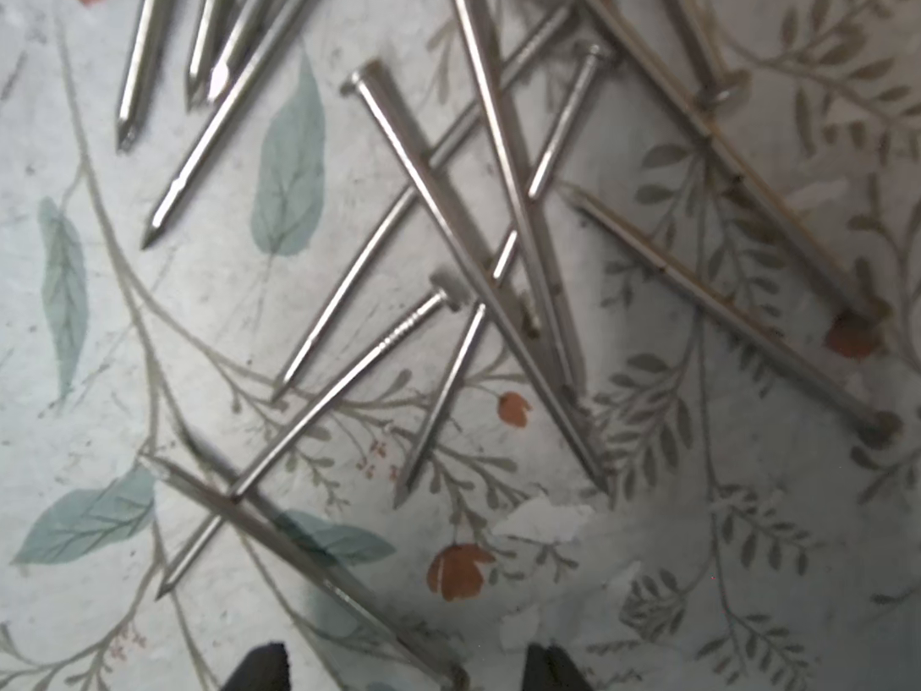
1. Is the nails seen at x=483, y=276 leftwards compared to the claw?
No.
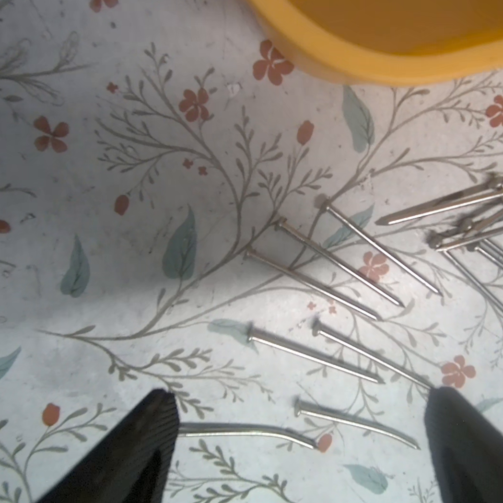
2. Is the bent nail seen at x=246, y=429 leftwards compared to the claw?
Yes.
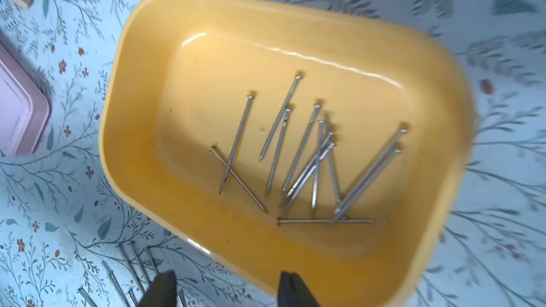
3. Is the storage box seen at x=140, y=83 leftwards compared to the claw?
Yes.
